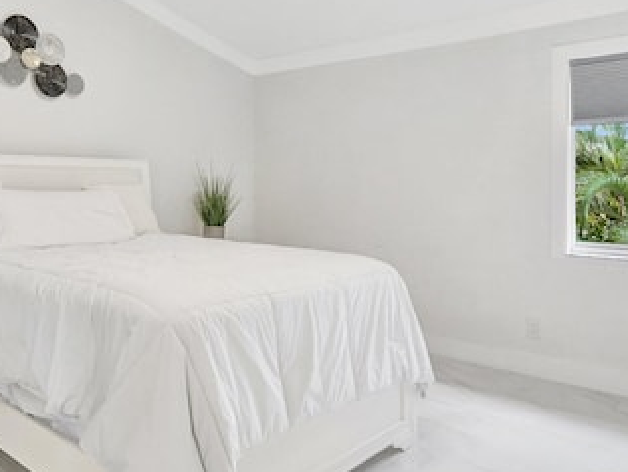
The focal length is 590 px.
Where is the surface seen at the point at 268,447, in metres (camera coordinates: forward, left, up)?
(1.89, 0.15, -0.65)

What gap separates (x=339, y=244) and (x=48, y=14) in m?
2.52

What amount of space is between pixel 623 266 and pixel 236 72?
295 centimetres

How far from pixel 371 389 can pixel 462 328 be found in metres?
1.81

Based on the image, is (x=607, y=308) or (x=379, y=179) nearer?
(x=607, y=308)

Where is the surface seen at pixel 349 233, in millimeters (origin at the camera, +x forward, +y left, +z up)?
(4392, -225, 28)

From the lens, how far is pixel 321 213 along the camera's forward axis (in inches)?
178

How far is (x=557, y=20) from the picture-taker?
3.51 metres

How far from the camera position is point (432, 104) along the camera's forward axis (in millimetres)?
3955

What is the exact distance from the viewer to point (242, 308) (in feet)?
5.87

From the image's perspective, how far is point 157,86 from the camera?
162 inches

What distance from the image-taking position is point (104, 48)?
3.71 m

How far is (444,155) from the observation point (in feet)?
12.9

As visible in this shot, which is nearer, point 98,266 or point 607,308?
point 98,266

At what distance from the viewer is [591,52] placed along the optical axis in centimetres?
344

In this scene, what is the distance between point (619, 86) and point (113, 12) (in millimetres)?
3024

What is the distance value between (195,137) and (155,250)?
1930mm

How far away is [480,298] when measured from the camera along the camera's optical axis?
12.7 feet

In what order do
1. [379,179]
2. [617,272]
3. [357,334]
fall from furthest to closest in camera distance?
[379,179] > [617,272] > [357,334]

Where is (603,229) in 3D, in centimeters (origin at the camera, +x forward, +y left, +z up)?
(379, -162, 5)

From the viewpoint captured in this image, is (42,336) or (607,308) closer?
(42,336)

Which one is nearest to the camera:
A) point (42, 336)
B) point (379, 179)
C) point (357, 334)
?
point (42, 336)

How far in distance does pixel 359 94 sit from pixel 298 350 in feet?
8.85
